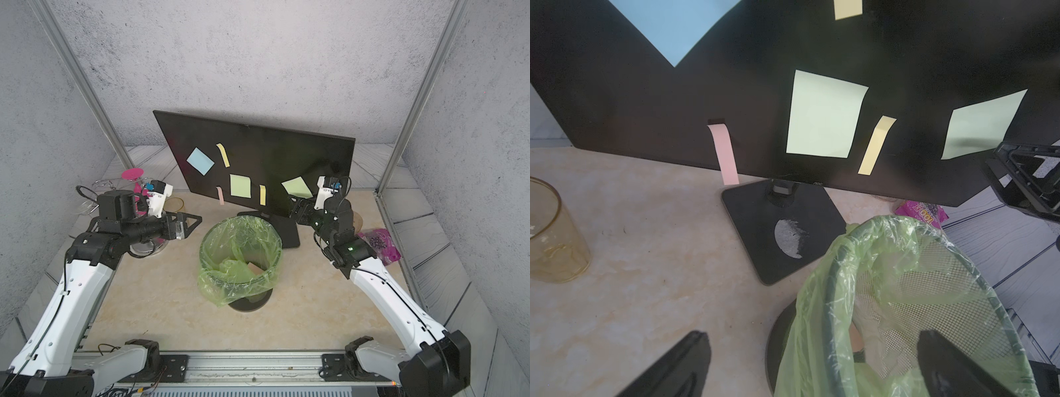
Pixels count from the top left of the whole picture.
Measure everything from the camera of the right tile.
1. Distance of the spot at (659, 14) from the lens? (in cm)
17.0 centimeters
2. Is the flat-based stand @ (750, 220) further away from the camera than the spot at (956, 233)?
No
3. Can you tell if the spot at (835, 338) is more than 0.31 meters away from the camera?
No
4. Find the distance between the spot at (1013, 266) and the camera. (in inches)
24.7 inches
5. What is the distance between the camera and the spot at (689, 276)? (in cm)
37.4 centimeters
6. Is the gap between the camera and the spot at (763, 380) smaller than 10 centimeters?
No
